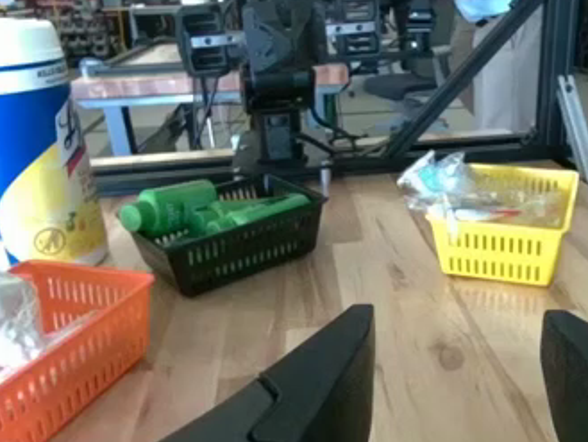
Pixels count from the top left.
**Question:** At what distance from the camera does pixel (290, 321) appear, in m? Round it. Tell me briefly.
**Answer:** The z-distance from the camera to pixel (290, 321) is 0.45 m.

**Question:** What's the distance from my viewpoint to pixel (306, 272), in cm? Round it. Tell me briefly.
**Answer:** The camera is separated from pixel (306, 272) by 52 cm.

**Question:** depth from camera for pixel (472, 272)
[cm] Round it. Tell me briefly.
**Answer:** The depth of pixel (472, 272) is 46 cm.

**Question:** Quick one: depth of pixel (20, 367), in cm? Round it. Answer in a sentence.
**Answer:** Seen from the camera, pixel (20, 367) lies at a depth of 33 cm.

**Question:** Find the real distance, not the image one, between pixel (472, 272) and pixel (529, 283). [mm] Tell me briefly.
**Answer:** Between pixel (472, 272) and pixel (529, 283), the distance is 48 mm.

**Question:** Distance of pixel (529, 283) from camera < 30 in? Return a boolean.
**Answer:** True

